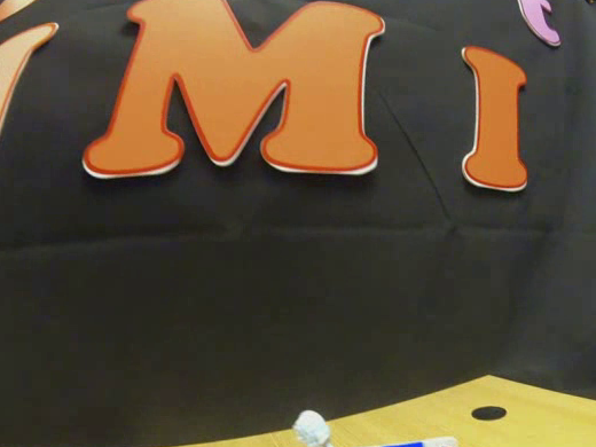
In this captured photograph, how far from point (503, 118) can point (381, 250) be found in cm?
39.2

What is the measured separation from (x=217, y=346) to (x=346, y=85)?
1.440ft

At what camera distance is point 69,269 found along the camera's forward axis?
15.40 inches

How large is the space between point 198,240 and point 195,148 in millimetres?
129

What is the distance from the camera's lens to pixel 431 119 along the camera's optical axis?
0.547 m

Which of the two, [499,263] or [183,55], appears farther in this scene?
[499,263]

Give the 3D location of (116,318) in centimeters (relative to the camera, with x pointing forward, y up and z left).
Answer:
(40.6, -11.6, 23.2)

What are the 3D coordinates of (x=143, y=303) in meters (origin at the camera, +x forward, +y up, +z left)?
(0.419, -0.099, 0.195)

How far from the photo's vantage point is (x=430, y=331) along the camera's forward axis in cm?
53.3

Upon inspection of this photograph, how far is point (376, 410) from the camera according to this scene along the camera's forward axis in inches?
19.83

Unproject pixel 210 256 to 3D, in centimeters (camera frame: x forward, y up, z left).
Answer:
(45.0, -4.2, 11.0)

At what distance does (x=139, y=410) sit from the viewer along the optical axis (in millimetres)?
395

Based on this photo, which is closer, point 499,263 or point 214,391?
point 214,391

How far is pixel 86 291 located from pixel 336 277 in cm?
33.4

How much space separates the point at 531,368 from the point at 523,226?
344 mm

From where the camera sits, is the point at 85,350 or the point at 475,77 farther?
the point at 475,77

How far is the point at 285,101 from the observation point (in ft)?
1.548

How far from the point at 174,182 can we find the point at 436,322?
455 mm

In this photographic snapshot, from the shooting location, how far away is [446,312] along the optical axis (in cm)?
54.4

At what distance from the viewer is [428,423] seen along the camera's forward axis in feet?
1.446

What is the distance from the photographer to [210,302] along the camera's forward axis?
0.445 meters
